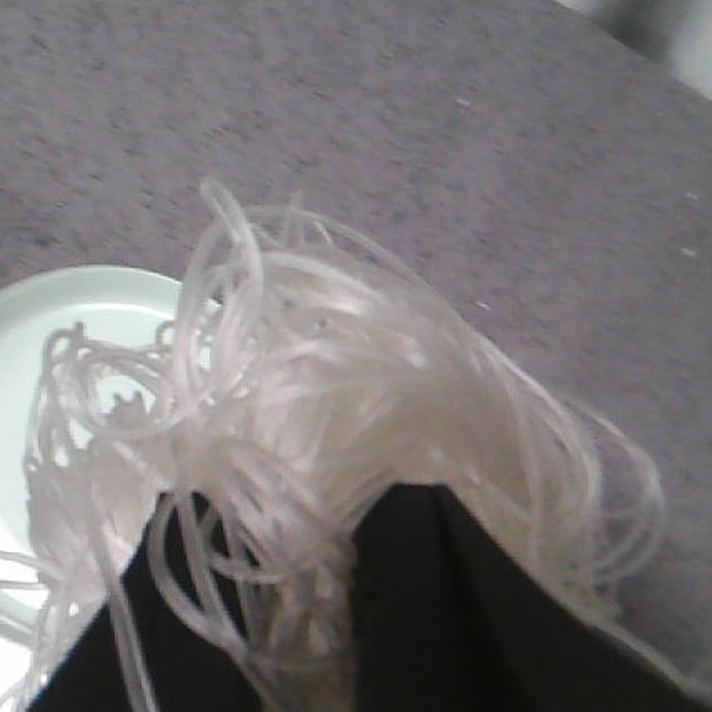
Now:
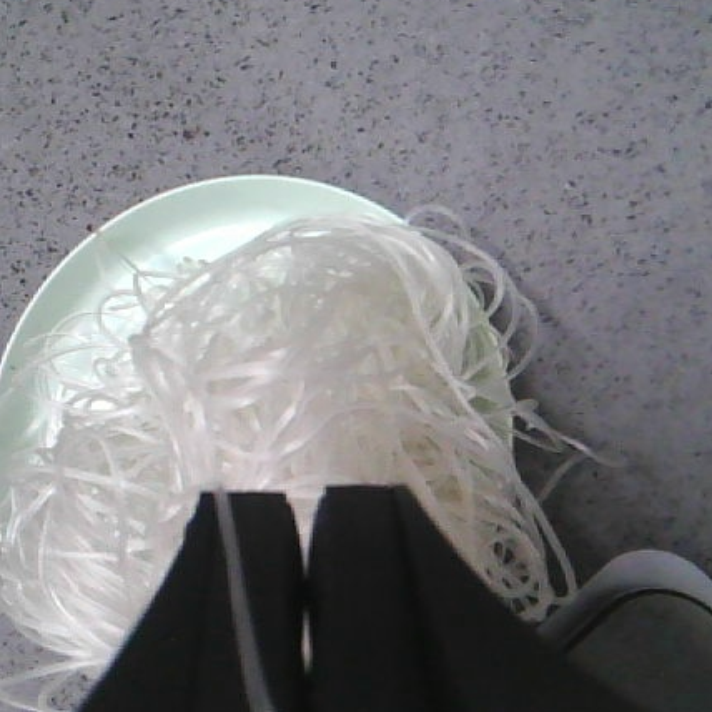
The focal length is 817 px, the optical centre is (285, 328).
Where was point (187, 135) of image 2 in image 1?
[40, 242]
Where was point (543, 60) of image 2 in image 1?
[289, 186]
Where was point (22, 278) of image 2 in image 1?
out of view
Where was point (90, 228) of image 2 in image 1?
out of view
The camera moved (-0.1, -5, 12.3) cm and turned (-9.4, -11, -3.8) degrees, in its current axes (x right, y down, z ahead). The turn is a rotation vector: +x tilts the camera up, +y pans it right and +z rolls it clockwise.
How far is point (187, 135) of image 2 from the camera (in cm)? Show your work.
Same point in image 1: (40, 242)
Lens distortion: small
Corrected for the turn = (40, 242) rotated by (9.4, 11, 3.8) degrees = (209, 97)
Parallax in y = 97 - 135 = -38 px
Pixels from centre = 97 - 328 = -231 px
Depth = (focal length × move down - pixels from centre × move ahead) / parallax = (817 × (-5) - (-231) × 12.3) / (-38) = (-4085 - (-2841.3)) / (-38) = -1243.7 / (-38) = 32.7 cm
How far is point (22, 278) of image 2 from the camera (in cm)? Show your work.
Same point in image 1: out of view, so can't triangulate
Depth by eye ≈ 32.9 cm
